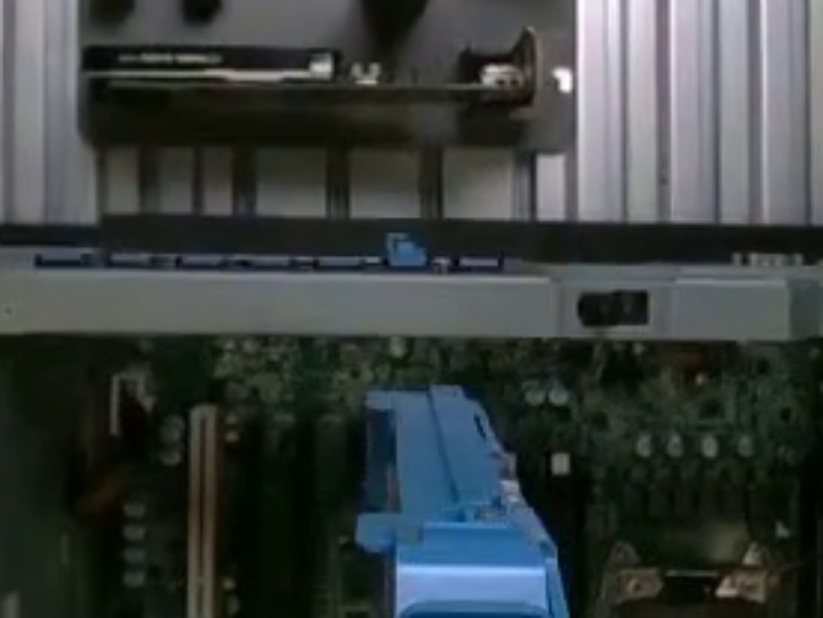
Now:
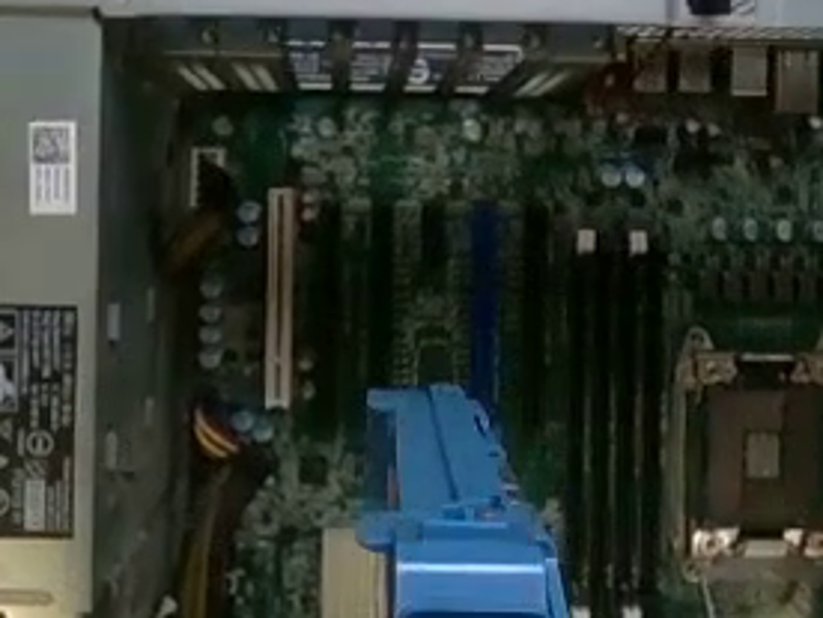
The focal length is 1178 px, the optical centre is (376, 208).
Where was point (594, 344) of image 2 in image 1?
hidden
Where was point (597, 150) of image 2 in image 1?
[523, 366]
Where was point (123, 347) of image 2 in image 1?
out of view
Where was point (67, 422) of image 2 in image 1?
out of view
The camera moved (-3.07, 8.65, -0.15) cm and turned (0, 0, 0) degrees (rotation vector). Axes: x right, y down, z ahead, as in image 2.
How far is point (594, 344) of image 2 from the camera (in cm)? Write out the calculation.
In image 1: hidden, so can't triangulate
Depth by eye ≈ 47.5 cm
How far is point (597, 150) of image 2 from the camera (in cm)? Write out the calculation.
In image 1: (523, 366)
Lens distortion: small
With the camera's turn undone = (523, 366) rotated by (0, 0, 0) degrees = (523, 366)
Parallax in y = 366 − 150 = 216 px
Pixels from centre = 366 − 208 = 158 px
Depth = (focal length × move down − pixels from centre × move ahead) / parallax = (1178 × 8.65 − 158 × (-0.15)) / 216 = (10189.7 − (-23.7)) / 216 = 10213.4 / 216 = 47.3 cm
